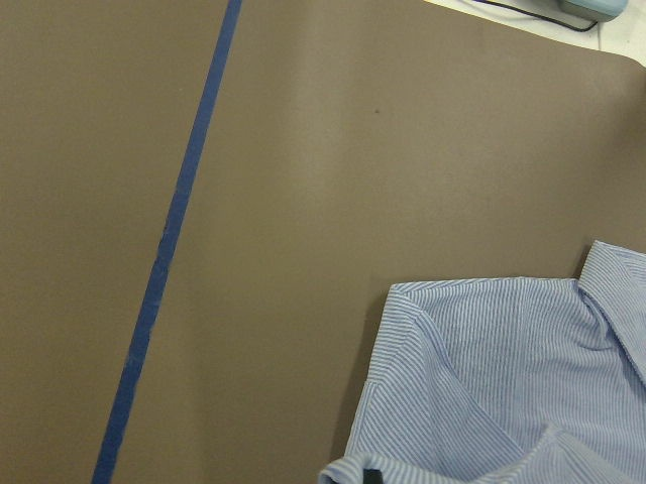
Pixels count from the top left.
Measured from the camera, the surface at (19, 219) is 28 centimeters away.
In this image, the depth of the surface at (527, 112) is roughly 38 centimeters.
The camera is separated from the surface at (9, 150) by 29 centimeters.
